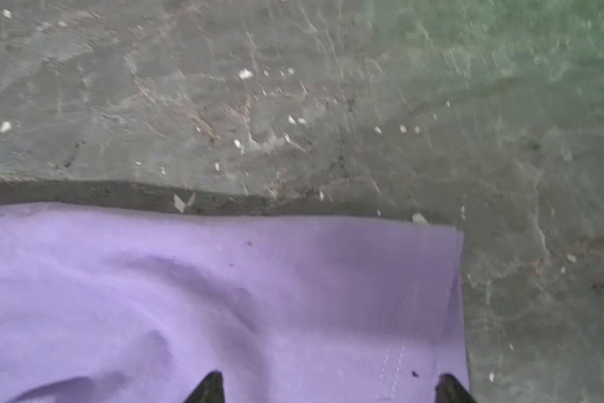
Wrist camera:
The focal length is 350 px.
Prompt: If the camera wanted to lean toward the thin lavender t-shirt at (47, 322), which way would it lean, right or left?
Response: left

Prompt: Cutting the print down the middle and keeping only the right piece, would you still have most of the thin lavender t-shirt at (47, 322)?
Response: no

